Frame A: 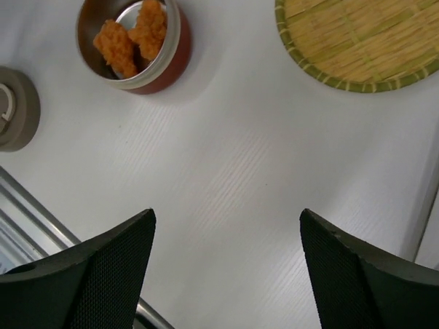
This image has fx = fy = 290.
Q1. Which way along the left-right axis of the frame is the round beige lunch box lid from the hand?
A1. left

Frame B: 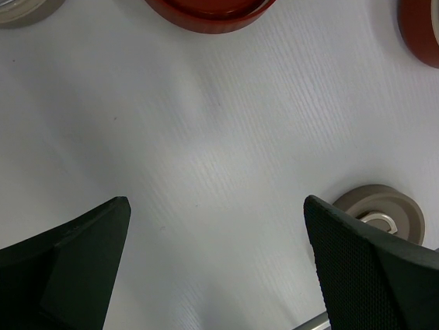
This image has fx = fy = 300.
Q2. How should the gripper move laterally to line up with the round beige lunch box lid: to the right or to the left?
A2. right

